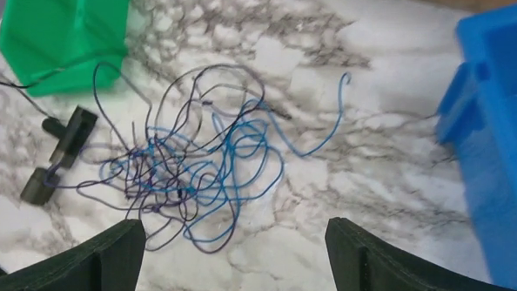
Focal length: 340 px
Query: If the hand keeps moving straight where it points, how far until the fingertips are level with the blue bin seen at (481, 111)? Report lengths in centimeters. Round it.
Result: roughly 8 cm
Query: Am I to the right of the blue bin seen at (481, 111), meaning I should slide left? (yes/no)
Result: no
